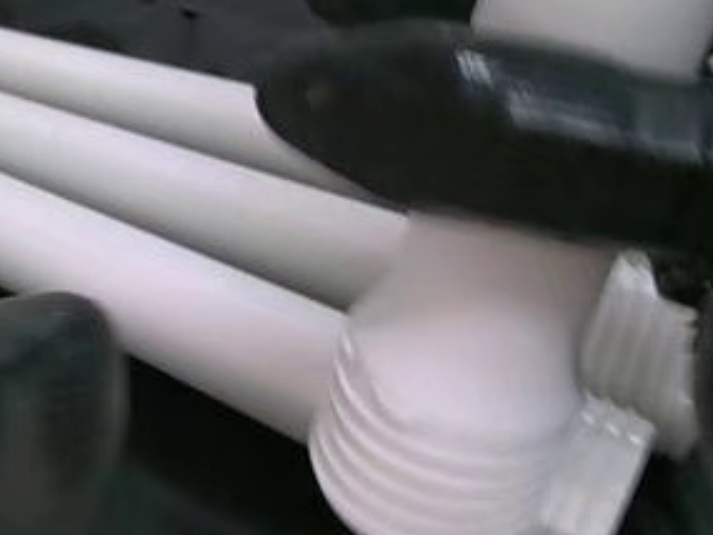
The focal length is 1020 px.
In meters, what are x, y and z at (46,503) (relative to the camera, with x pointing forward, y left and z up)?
(0.078, 0.024, -0.018)

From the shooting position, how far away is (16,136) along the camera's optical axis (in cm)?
30.8

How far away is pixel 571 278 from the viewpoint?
160 millimetres

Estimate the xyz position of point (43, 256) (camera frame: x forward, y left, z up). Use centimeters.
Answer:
(25.6, 7.9, 0.3)

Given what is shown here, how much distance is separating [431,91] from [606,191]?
0.085 feet

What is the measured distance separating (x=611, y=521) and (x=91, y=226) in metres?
0.148

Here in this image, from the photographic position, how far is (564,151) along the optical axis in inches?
5.01

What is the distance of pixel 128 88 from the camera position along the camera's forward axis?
0.325 metres

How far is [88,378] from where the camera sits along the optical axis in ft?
0.299

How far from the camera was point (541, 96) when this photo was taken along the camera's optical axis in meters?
0.126

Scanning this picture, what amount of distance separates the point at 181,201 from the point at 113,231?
0.023 m

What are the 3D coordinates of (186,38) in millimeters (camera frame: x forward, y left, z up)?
(437, 73, 98)

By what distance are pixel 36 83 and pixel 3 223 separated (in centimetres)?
8.5

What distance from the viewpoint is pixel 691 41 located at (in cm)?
13.5

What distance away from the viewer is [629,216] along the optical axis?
0.135m

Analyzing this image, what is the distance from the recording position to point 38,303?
0.093 meters
